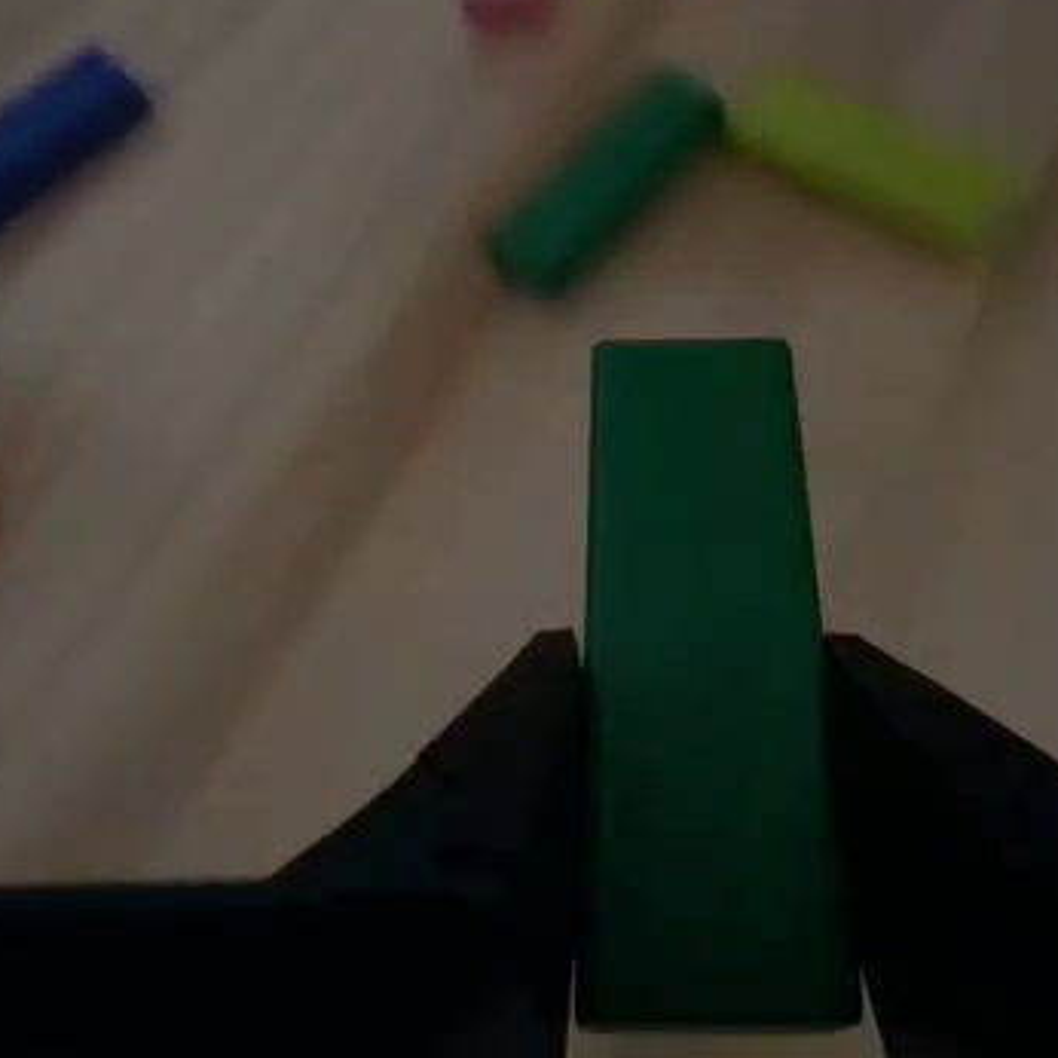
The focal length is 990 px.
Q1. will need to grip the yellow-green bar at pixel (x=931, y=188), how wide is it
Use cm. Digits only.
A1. 2.5

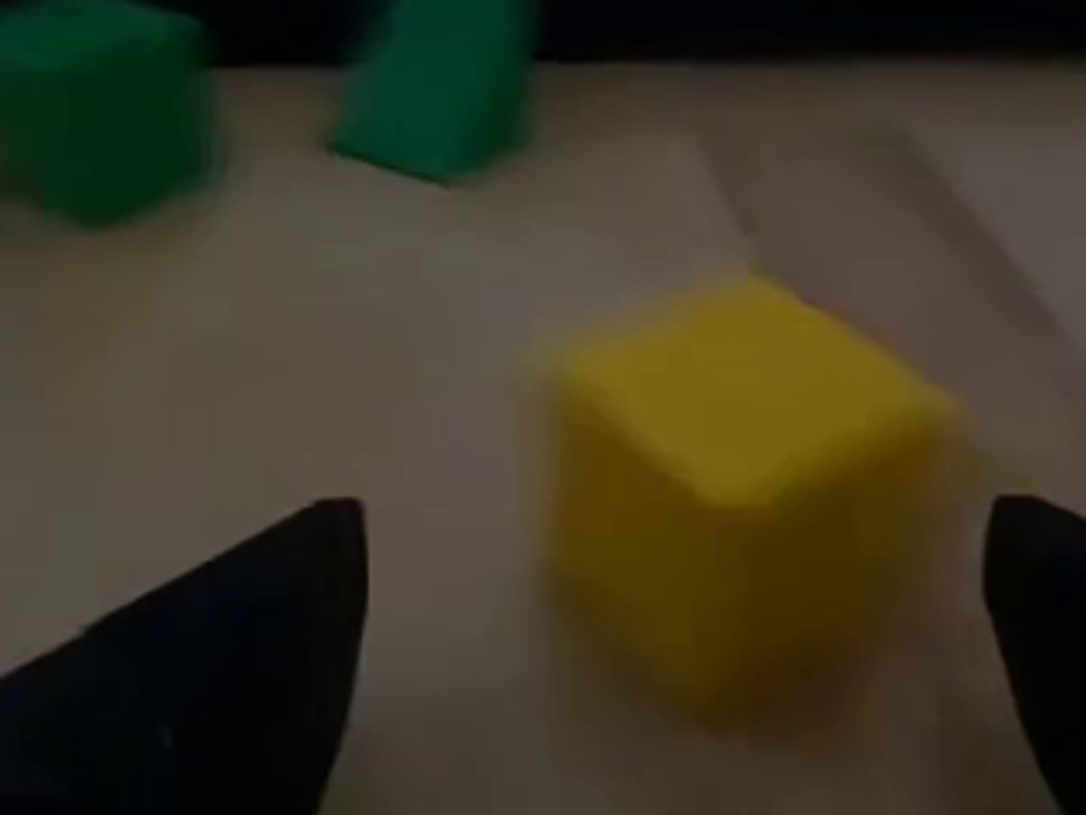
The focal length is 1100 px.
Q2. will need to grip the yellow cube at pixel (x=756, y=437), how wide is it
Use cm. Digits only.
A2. 4.5

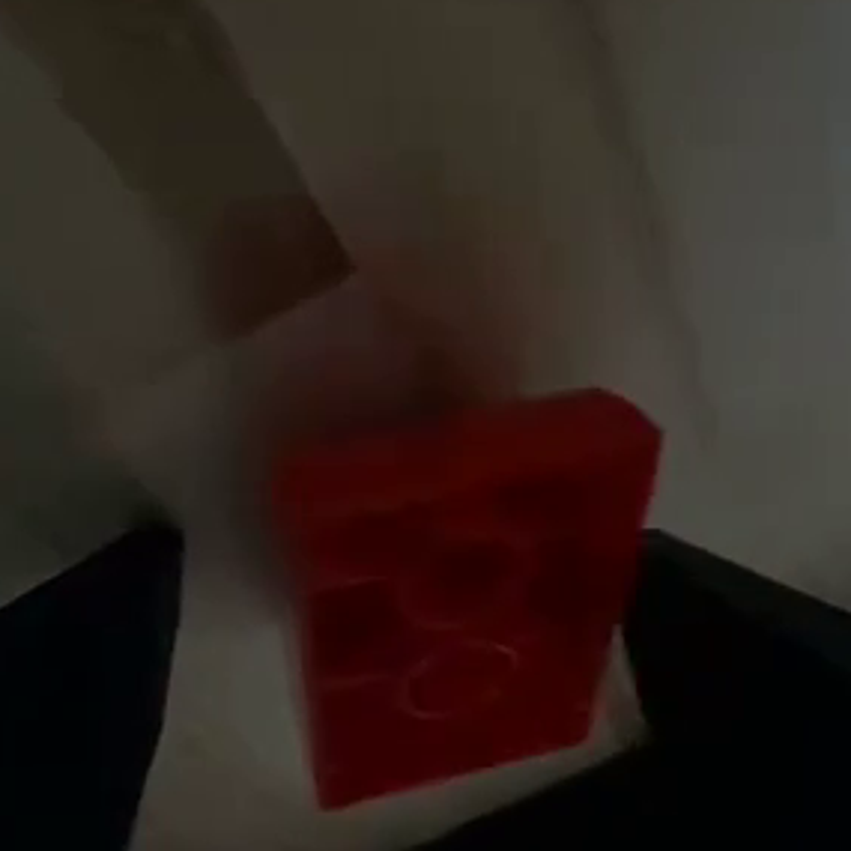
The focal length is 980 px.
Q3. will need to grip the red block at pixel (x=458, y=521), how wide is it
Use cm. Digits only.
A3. 3.1

